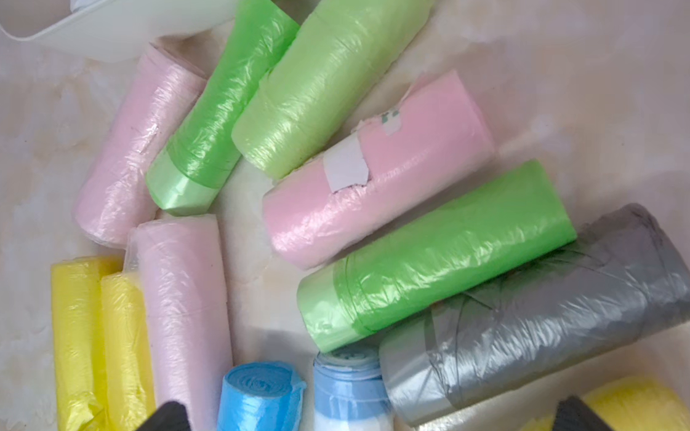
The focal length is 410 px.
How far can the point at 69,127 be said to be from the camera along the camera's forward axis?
1.269 ft

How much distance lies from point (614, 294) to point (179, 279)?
0.243 metres

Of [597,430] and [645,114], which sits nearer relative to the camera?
[597,430]

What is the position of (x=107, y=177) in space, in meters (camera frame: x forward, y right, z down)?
(0.299, -0.167, -0.026)

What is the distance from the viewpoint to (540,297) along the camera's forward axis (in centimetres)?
18.9

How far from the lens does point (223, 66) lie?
10.32 inches

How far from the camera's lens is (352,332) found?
231mm

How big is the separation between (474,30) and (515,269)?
131 mm

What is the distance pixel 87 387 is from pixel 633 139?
376 mm

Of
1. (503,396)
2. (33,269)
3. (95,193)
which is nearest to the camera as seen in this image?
(503,396)

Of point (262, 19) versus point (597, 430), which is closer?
point (597, 430)

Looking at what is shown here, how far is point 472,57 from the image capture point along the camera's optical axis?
236 millimetres

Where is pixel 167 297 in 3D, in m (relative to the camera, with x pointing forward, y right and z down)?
(0.273, -0.112, 0.048)

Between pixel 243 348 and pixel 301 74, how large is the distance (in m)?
0.184

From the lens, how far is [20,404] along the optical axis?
0.411m

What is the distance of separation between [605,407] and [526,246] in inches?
2.84

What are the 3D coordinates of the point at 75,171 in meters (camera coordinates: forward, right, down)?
(0.383, -0.241, -0.038)

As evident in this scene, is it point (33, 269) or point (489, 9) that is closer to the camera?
point (489, 9)

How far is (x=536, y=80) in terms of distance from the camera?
0.728 ft

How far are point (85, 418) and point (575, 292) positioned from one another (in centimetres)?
32.7

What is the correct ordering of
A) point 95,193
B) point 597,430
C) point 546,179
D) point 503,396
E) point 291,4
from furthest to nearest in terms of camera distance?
point 95,193, point 291,4, point 503,396, point 546,179, point 597,430

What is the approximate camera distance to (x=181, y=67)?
0.921ft

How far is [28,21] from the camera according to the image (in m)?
0.308
